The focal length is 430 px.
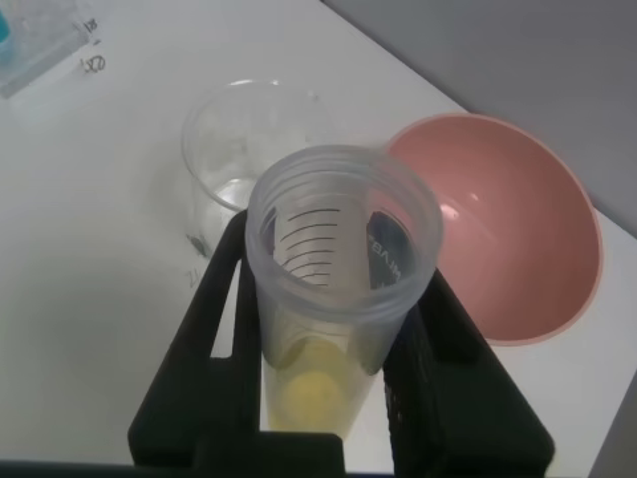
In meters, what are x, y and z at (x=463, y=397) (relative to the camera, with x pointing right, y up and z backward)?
(0.024, -0.026, -0.074)

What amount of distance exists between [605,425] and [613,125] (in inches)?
8.43

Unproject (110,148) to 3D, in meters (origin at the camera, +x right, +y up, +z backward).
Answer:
(-0.154, 0.067, -0.307)

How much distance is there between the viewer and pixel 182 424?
0.065 metres

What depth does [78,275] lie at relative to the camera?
27.1 cm

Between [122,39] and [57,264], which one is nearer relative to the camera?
[57,264]

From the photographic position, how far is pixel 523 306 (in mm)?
289

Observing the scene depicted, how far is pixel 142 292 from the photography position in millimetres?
277

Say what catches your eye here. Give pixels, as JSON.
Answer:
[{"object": "yellow tube", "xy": [333, 287]}, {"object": "beaker", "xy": [244, 167]}]

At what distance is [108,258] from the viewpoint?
0.279m

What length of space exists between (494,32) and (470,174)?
0.106m

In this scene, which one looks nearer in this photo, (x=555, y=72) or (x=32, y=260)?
(x=32, y=260)

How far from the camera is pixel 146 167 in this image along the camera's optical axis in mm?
308

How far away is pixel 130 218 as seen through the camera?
0.959 feet

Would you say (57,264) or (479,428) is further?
(57,264)

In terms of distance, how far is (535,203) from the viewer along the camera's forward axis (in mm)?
308

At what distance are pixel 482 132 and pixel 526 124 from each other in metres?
0.090

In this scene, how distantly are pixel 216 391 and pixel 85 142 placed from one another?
29.5 centimetres
